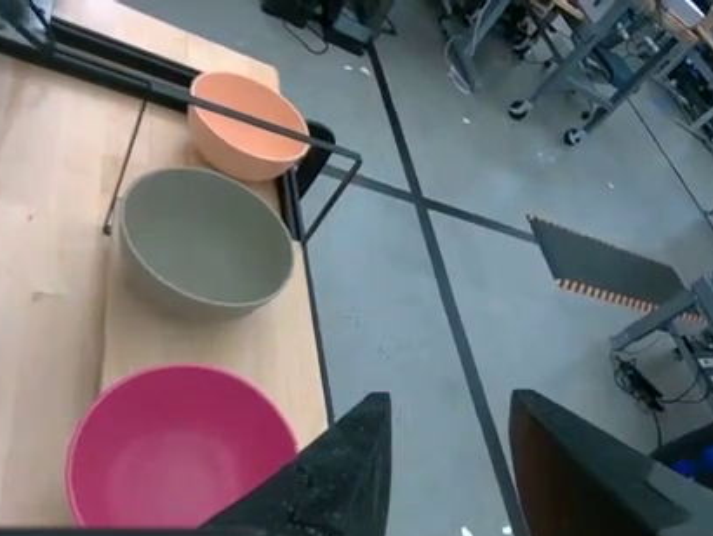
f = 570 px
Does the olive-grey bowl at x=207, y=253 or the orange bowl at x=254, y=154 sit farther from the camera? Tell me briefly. Looks like the orange bowl.
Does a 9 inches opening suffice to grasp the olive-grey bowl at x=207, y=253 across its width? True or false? True
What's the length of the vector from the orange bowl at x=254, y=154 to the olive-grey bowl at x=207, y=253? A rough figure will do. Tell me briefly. I get 6 inches.
